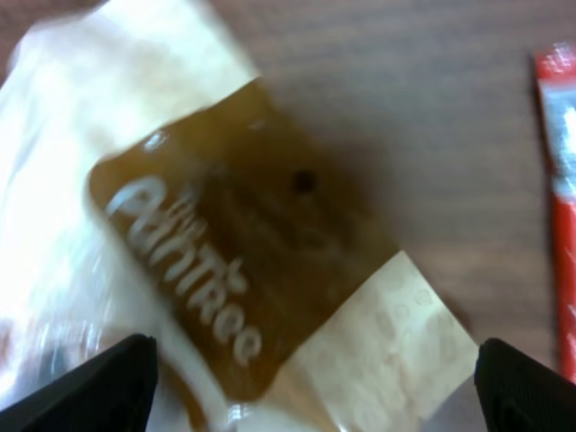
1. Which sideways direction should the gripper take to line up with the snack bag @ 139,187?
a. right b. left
b
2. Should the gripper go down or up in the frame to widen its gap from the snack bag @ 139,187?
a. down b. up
a
